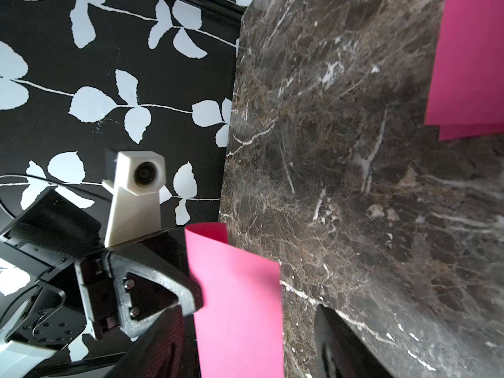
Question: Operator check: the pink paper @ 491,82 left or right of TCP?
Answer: right

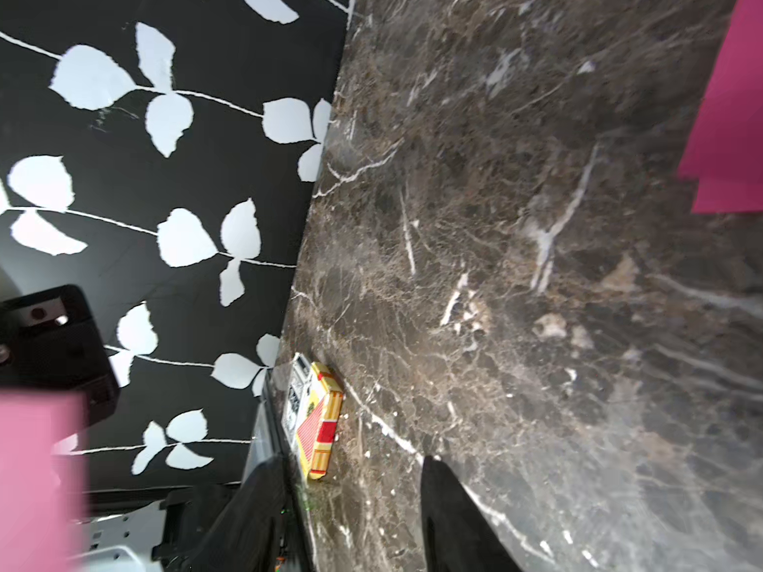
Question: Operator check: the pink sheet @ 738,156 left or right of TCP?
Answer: right

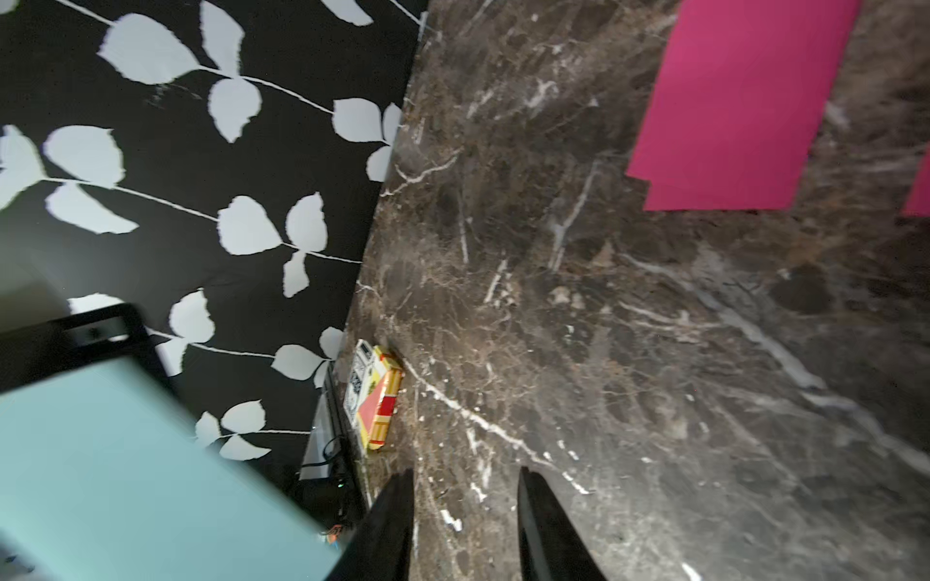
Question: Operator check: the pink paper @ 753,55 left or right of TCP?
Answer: right

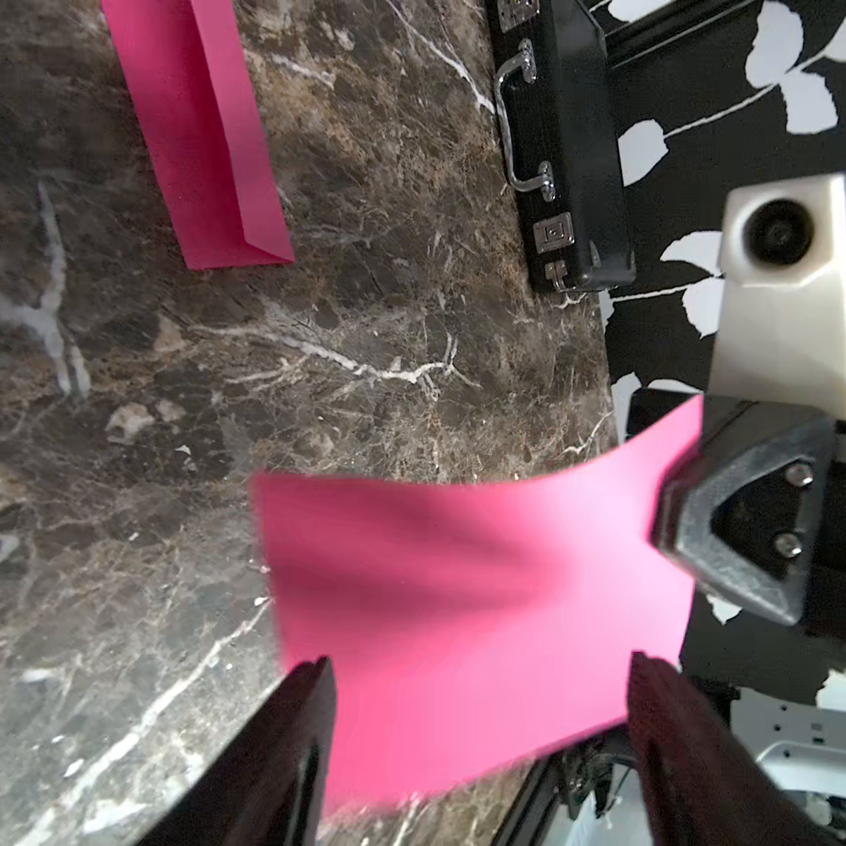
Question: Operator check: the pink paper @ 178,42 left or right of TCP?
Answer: left

